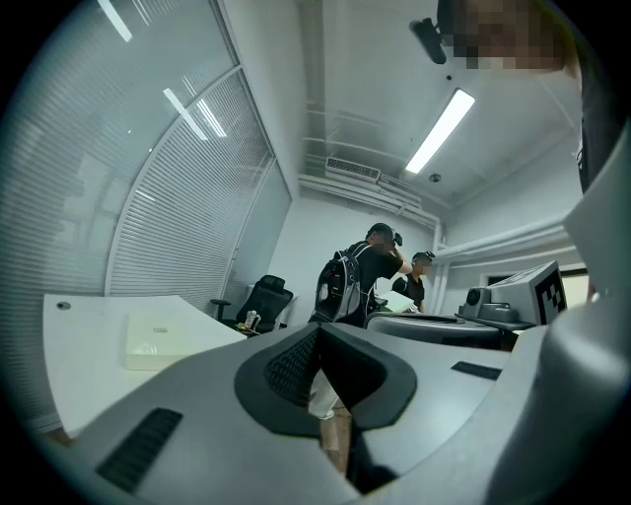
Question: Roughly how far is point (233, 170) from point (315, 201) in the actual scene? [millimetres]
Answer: around 1781 millimetres

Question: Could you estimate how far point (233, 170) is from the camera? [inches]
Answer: around 39.8 inches

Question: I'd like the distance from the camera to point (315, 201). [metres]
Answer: around 2.654 metres

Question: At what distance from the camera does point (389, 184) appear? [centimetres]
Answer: around 224.8 centimetres

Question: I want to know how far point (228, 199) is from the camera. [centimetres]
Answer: around 108.3 centimetres

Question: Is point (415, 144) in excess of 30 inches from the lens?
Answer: yes

